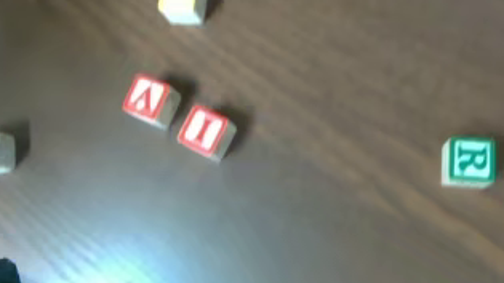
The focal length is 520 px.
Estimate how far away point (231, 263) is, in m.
0.390
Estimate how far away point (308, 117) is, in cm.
40.7
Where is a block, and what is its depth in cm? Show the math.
Position in the image: (469, 151)
Edge pixels: (442, 162), (495, 162)
Size in the image = 495 − 442 = 53 px
Real size ≈ 3.4 cm
Distance from the camera = focal length × real size ÷ size in the image = 520 × 3.4 ÷ 53 = 33.4 cm
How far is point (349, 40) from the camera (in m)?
0.417
